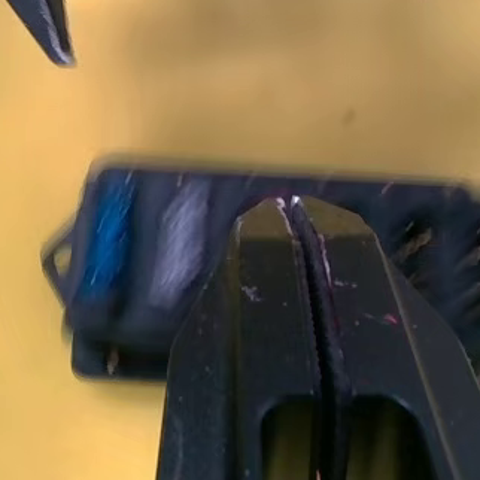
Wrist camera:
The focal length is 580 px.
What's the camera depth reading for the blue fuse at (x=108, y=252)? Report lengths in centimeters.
12.5

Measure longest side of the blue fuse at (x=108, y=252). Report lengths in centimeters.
2.7

